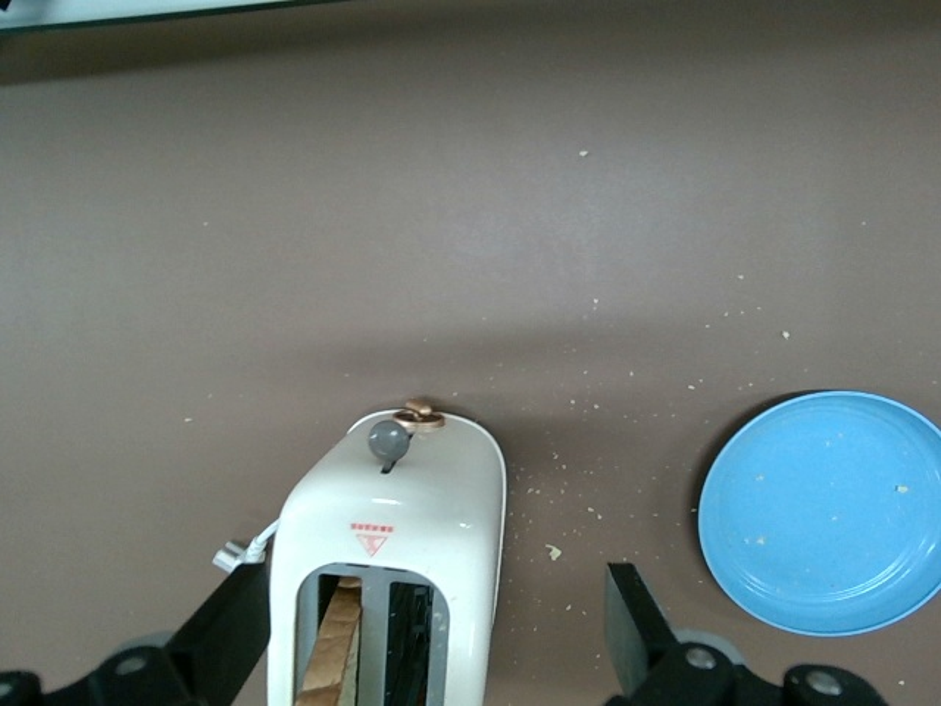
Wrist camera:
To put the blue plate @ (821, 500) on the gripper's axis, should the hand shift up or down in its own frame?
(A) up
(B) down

(B) down

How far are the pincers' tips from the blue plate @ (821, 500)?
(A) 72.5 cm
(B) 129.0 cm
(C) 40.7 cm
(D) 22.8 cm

(C) 40.7 cm

